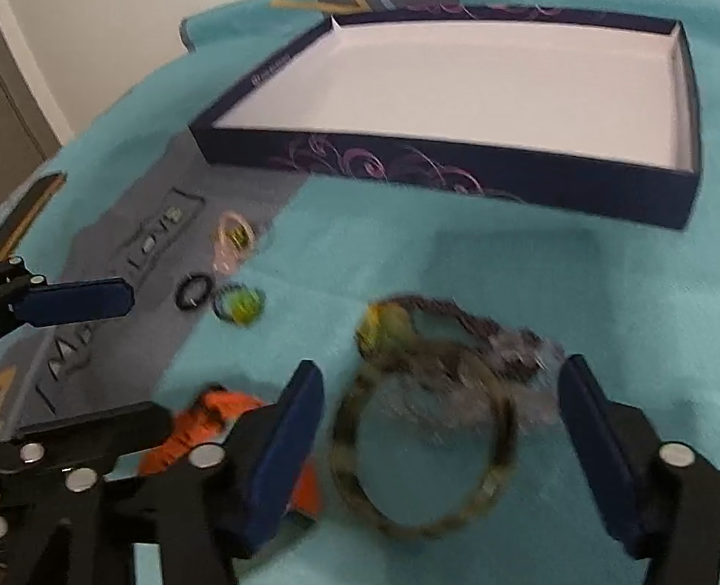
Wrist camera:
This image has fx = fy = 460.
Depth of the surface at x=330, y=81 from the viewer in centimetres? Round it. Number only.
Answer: 32
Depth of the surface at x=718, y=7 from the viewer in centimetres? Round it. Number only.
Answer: 22
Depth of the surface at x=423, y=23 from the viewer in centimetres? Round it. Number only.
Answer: 32
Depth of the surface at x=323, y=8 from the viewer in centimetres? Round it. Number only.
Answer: 43
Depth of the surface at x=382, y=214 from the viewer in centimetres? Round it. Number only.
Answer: 21
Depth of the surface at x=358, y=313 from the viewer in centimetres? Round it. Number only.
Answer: 18
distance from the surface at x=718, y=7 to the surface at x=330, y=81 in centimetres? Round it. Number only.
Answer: 33
